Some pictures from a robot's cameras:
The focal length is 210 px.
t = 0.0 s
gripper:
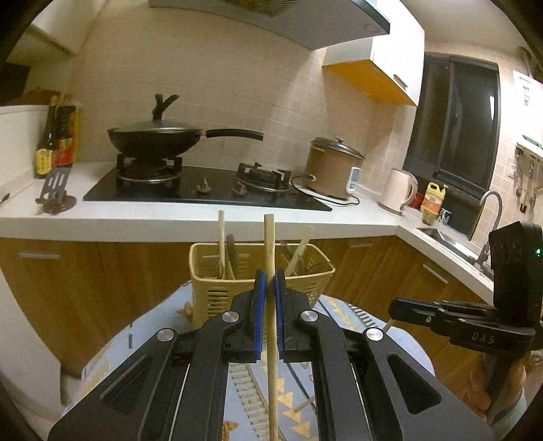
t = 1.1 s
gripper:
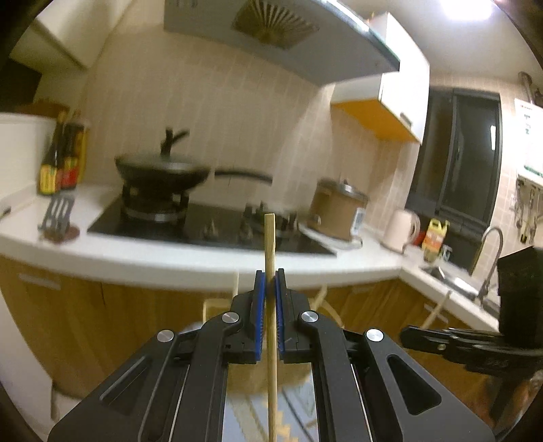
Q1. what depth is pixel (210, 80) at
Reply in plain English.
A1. Close to 725 millimeters.

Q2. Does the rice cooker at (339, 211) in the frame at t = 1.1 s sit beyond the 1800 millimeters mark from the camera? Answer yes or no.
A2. No

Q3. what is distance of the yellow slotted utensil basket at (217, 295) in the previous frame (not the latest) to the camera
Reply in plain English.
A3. Depth: 222 millimeters.

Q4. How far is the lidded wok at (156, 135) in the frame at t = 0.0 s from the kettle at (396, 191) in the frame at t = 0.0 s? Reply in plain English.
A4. About 1112 millimeters.

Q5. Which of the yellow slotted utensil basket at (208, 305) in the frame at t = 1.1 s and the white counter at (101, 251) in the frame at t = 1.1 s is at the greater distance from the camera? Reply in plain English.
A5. The white counter.

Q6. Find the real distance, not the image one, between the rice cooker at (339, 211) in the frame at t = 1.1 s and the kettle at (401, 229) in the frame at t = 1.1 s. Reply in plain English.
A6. Around 443 millimeters.

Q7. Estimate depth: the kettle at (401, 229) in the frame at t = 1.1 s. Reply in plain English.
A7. The kettle at (401, 229) in the frame at t = 1.1 s sits about 979 millimeters away.

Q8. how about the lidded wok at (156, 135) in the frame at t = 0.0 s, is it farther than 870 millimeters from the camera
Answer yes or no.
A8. No

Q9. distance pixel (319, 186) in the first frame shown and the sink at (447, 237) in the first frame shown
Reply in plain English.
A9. Around 858 millimeters.

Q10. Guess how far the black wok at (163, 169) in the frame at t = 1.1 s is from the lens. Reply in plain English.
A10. Depth: 447 millimeters.

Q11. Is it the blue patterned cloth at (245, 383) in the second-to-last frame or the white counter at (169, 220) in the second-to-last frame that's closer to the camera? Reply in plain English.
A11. The blue patterned cloth sits closer.

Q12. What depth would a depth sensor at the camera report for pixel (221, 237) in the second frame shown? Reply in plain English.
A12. Roughly 537 millimeters from the viewpoint.

